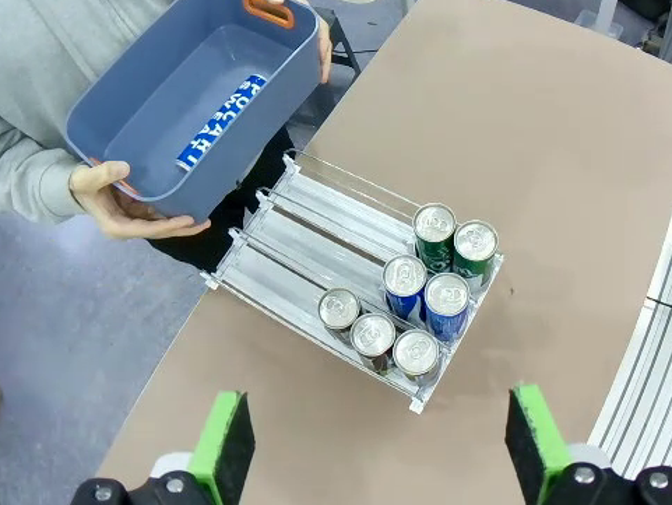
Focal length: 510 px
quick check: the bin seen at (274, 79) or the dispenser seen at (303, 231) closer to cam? bin
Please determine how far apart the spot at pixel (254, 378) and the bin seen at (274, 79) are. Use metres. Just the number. 0.413
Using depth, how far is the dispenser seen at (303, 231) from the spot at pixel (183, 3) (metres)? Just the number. 0.379
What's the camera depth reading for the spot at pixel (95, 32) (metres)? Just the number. 0.539
